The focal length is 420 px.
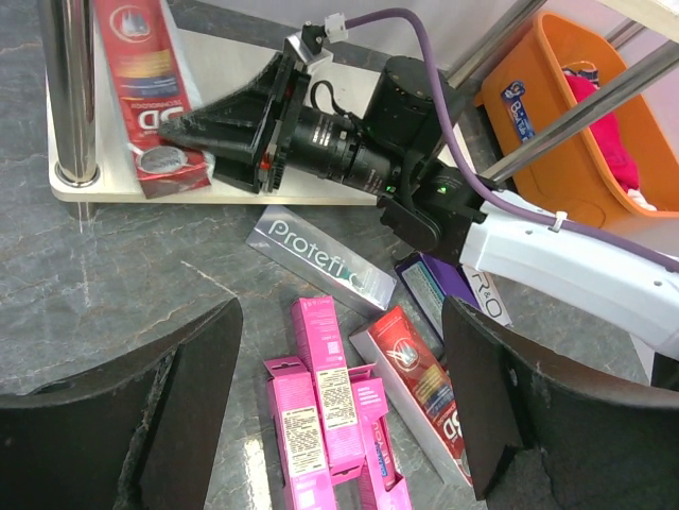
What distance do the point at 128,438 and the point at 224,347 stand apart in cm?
5.5

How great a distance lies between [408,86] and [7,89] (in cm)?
37.9

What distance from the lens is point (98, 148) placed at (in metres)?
0.35

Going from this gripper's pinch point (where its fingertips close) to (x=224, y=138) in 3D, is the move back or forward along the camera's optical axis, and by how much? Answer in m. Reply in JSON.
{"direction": "forward", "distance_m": 0.181}

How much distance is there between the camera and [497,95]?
0.73 metres

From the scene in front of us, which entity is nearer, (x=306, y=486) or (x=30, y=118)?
(x=306, y=486)

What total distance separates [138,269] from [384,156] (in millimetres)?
250

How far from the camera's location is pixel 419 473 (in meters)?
0.45

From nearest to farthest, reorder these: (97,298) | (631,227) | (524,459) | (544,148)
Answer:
(524,459), (97,298), (544,148), (631,227)

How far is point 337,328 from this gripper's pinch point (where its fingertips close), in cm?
28.3

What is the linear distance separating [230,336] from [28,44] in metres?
0.46

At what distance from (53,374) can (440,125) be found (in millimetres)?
360

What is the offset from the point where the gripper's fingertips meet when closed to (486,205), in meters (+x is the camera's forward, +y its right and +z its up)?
(0.190, 0.117, 0.060)

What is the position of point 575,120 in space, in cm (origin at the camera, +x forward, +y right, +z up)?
(43.6, 24.4, 14.4)

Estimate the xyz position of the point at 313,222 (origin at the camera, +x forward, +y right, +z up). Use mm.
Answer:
(504, -39, 41)

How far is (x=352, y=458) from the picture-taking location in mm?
385

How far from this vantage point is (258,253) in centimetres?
45.4

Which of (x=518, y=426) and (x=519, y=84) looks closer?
(x=518, y=426)

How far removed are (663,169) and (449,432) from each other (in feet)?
2.07

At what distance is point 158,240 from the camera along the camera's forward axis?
40.7cm

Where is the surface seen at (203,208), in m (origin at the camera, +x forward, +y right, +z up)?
(0.442, -0.152, 0.051)

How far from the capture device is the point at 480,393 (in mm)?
106

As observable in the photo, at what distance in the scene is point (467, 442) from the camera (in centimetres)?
11.8

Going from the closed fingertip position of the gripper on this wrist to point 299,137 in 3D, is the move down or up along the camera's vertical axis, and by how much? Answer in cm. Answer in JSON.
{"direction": "up", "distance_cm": 11.8}

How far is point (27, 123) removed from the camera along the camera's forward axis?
387 mm

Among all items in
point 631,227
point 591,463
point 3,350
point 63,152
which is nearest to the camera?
point 591,463

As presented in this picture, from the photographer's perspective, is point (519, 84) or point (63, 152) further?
point (519, 84)
